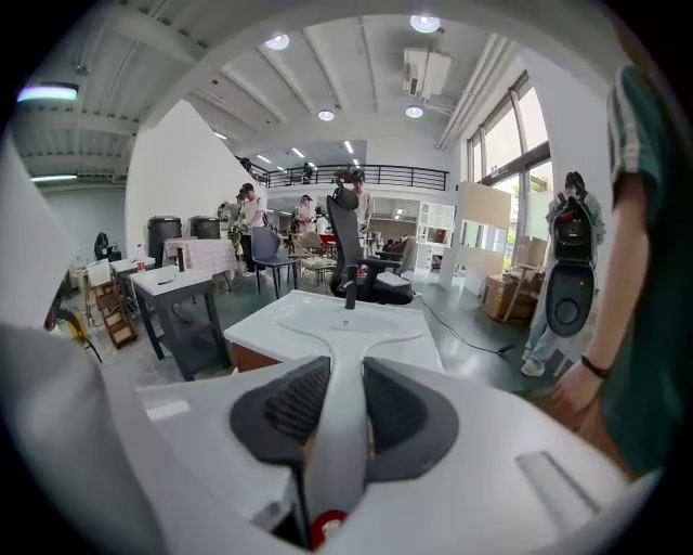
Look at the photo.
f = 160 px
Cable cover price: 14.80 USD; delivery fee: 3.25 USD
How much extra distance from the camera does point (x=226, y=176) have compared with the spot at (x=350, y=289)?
Approximately 8.2 feet.

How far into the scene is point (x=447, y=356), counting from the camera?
Close to 3.6 feet.

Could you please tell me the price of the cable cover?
14.80 USD

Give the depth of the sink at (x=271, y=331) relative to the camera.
It's roughly 1.5 feet from the lens.

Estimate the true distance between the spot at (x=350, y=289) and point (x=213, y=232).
The distance is about 11.5 feet.

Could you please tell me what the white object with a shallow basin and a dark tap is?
It is a sink.

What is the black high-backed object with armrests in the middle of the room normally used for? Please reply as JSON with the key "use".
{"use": "sitting on"}

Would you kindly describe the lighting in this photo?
Bright, with ceiling lights and daylight

